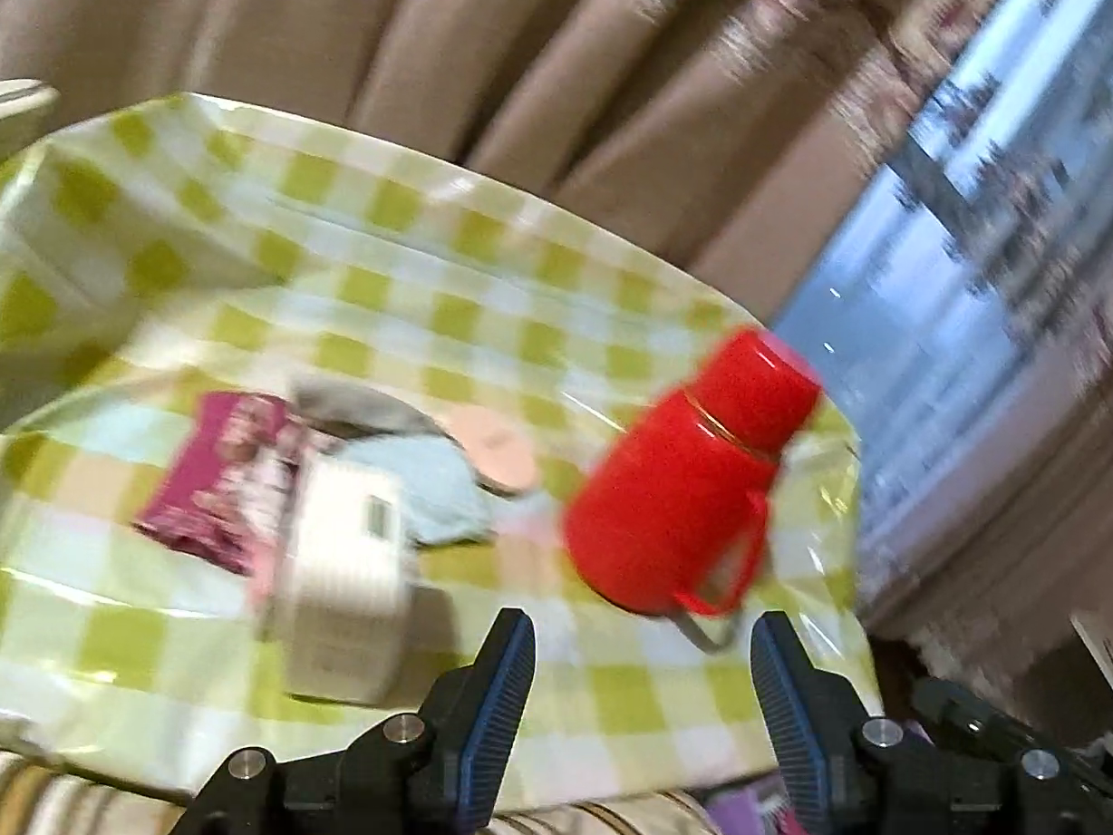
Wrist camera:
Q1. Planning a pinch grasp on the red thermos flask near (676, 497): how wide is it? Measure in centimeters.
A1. 12 centimeters

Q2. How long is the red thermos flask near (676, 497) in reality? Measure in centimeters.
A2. 23 centimeters

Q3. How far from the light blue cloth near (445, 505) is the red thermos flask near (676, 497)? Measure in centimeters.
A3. 17 centimeters

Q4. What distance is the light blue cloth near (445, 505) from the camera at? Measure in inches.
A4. 15 inches

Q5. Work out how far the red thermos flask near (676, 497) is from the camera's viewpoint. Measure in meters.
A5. 0.39 meters

